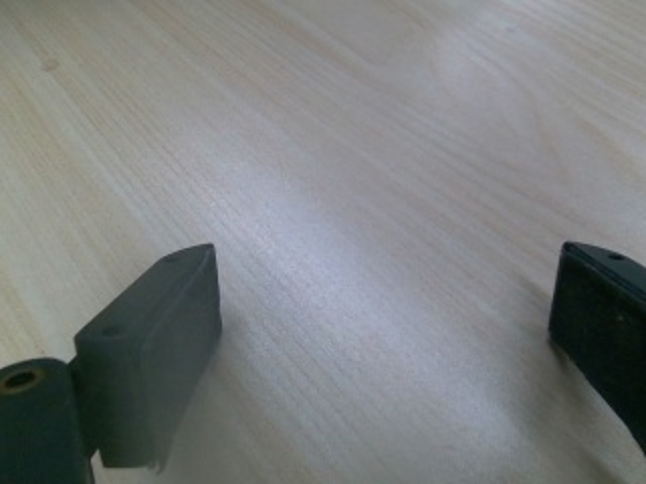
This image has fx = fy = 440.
(1) Give the depth of pixel (402, 460) relative to the camera. Answer in millimetres. Use a full sentence.
Solution: Pixel (402, 460) lies at roughly 90mm from the camera.
(2) Which has more distance from the camera: pixel (616, 122) or pixel (293, 47)? Use a full sentence.
Solution: Depth comparison of pixel (293, 47) and pixel (616, 122): the farther is pixel (293, 47).
(3) Between pixel (293, 47) and pixel (402, 460), how far is it in millimetres? Use a full sentence.
Solution: Pixel (402, 460) and pixel (293, 47) sit about 133mm from each other.
(4) distance from camera to pixel (55, 170) in millimetres? Use a full sentence.
Solution: The range from the camera to pixel (55, 170) is 132mm.
(5) i need the depth for pixel (529, 319)
Answer in millimetres. Use a full sentence.
Solution: From the viewpoint of this photo, pixel (529, 319) is 102mm away.
(6) Where along the depth axis is pixel (554, 198), counting from the camera in millimetres? Use a full sentence.
Solution: The range from the camera to pixel (554, 198) is 118mm.
